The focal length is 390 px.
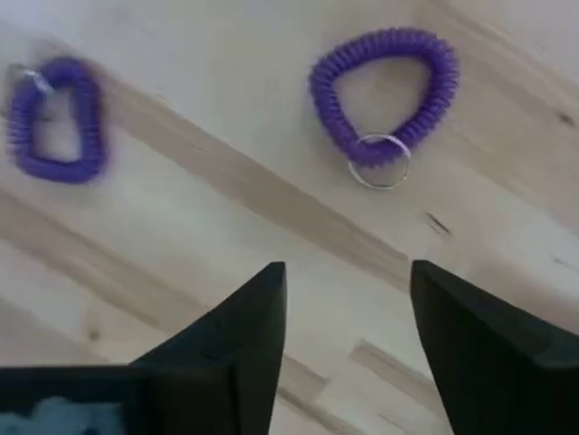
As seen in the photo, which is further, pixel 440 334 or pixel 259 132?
pixel 259 132

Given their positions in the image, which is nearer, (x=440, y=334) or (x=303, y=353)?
(x=440, y=334)

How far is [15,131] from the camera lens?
17.7cm

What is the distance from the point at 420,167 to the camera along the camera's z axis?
0.491 feet

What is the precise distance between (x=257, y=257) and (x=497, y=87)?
0.116m

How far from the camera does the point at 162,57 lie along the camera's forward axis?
0.160 metres

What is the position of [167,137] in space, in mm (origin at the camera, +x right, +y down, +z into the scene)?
(-51, -33, 168)

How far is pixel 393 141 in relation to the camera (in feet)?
0.487

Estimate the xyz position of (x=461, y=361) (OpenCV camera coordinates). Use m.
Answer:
(0.034, 0.029, 0.076)

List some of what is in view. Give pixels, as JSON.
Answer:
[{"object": "metal ring", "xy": [405, 149]}]

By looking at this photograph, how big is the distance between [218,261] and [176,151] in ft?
0.166

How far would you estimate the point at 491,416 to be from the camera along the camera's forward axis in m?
0.066

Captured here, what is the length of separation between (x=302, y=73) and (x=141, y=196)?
3.45 inches

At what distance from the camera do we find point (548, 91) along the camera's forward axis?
5.25 inches

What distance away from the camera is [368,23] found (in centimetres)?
14.1

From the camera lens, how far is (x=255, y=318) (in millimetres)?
72

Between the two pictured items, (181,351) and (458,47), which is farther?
(458,47)

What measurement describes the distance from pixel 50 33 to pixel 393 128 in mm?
145
